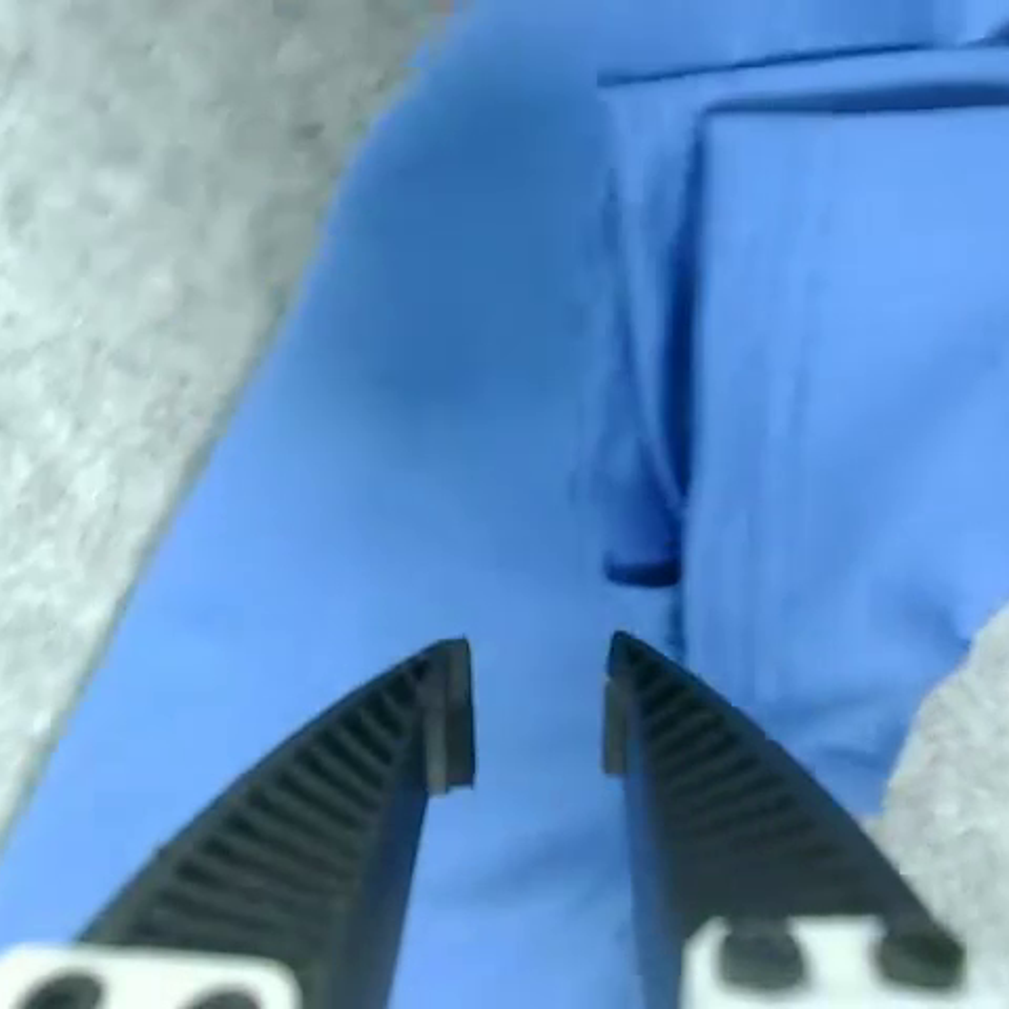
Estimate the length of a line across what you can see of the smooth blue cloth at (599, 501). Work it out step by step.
True span ≈ 13.2 cm
Edge pixels: (281, 338), (940, 676)
Apparent span = √((940 − 281)² + (676 − 338)²) = 741 px
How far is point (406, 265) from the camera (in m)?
0.166
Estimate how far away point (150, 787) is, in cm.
19.8
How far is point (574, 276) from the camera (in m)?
0.164
